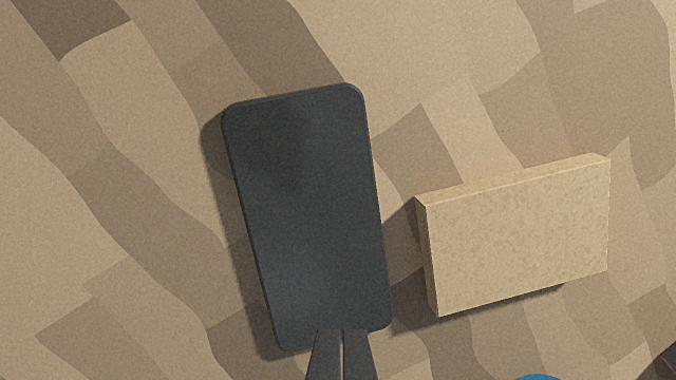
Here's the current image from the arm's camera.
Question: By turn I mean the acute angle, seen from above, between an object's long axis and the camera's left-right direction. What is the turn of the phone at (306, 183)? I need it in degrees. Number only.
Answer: 81

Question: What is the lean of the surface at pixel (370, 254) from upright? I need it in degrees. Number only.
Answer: 90

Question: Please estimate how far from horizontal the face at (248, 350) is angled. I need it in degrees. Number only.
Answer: 0

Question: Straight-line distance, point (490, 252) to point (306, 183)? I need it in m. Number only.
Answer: 0.12

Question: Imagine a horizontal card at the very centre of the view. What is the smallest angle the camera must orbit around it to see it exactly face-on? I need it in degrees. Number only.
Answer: 22

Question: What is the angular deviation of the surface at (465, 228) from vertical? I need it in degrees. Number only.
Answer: 90

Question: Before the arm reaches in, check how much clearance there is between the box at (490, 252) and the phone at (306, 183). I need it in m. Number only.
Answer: 0.02

